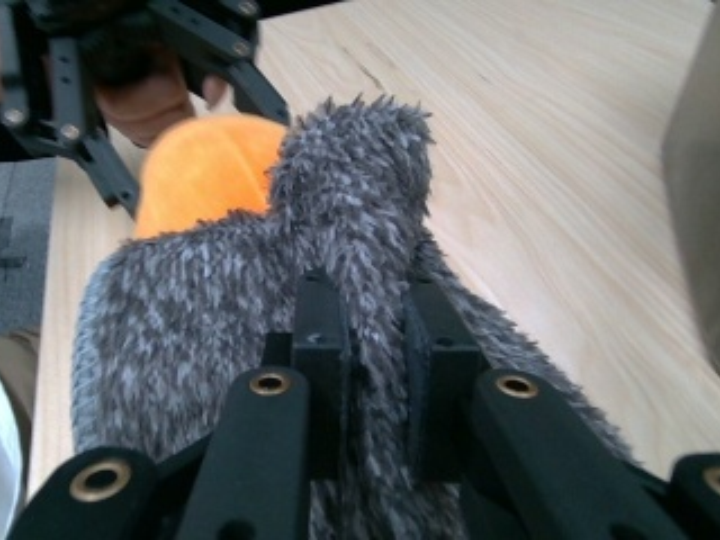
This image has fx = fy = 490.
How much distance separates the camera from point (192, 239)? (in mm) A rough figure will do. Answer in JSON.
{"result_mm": 100}
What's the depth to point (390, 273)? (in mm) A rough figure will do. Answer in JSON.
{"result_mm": 91}
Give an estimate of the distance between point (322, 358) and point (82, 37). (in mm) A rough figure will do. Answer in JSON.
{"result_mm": 195}
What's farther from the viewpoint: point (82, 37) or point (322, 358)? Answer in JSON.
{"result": "point (82, 37)"}
